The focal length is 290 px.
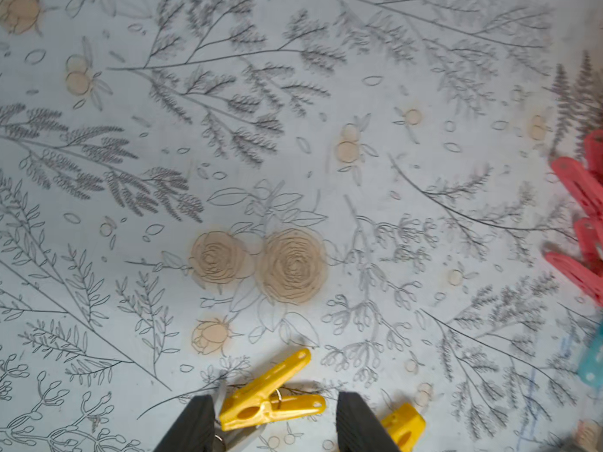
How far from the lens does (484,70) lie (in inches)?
6.98

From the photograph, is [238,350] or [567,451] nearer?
[238,350]

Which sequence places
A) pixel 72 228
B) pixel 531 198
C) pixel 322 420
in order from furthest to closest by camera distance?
1. pixel 531 198
2. pixel 322 420
3. pixel 72 228

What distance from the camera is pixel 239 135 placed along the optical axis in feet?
0.488

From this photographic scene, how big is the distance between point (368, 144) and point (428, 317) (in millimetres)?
96

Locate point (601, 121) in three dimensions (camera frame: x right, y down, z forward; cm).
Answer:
(17.4, -5.7, 19.4)

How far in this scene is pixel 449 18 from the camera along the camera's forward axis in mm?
172

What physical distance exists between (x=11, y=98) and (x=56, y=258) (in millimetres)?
73

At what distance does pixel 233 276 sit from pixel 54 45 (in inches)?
5.30

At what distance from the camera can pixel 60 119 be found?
0.426ft

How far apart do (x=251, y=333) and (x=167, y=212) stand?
2.90 inches

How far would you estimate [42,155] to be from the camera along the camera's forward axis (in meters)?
0.128

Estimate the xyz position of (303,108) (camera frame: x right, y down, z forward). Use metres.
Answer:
(0.000, -0.057, 0.156)

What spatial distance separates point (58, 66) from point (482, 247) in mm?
239

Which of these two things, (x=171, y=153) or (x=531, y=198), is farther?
(x=531, y=198)

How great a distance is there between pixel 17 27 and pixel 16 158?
0.057m

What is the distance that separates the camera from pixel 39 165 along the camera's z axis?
12.8 centimetres

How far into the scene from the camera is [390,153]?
166mm

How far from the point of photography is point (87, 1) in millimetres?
132

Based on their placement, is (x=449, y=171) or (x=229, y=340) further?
(x=449, y=171)

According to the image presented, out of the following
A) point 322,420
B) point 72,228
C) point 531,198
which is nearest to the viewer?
point 72,228

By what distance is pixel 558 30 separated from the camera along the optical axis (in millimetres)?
187

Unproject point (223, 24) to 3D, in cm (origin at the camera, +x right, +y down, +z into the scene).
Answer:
(-4.0, -9.4, 14.6)
